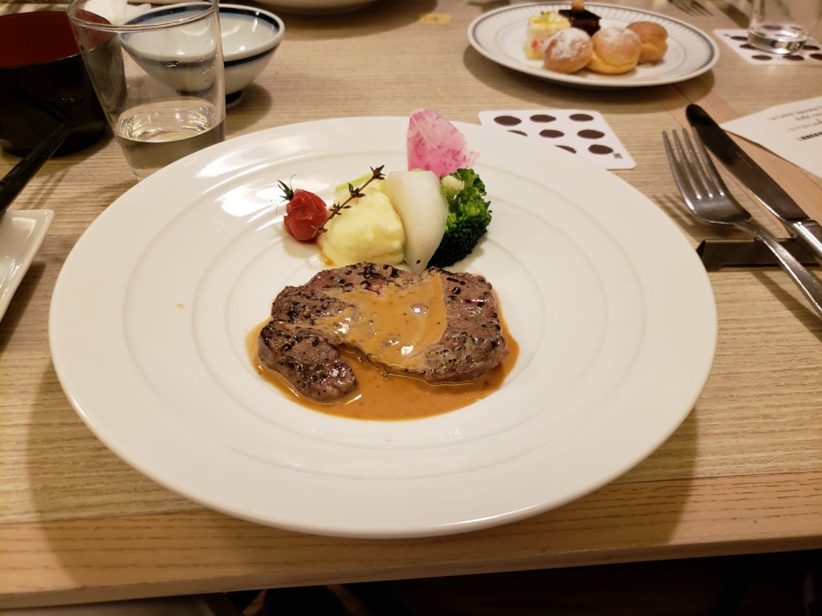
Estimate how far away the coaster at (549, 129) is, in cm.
42.1
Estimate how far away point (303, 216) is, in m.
0.291
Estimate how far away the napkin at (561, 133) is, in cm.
42.1
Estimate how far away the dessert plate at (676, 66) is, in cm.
52.8
